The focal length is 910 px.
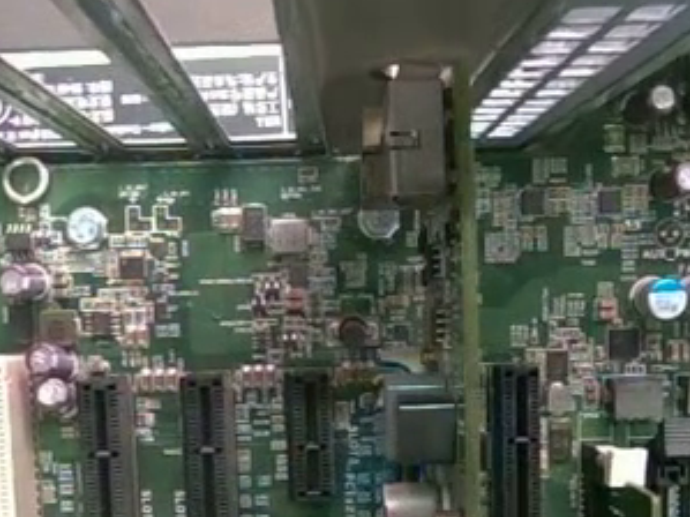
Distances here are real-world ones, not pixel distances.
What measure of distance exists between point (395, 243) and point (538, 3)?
0.309ft

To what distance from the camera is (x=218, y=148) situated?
18.0 centimetres

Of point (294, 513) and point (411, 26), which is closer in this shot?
point (411, 26)

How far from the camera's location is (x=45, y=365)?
0.173 meters

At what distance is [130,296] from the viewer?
18.3 cm

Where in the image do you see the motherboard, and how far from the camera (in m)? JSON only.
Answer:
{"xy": [208, 250], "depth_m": 0.183}

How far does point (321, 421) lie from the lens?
0.179 meters

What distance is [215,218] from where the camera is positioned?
184 millimetres

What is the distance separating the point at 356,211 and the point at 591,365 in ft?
0.188

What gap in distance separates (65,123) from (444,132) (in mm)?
67

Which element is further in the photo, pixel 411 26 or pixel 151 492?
pixel 151 492

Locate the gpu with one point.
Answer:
[430, 508]

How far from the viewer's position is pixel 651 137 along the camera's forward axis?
0.186 m

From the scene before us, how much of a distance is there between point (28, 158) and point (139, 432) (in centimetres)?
5.8

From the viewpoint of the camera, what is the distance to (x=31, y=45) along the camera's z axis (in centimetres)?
10.6

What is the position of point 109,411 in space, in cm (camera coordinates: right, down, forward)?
(-4.6, 3.0, 17.5)

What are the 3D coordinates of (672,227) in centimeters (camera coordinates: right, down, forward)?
(6.6, -0.6, 18.5)

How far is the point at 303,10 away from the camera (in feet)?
0.318
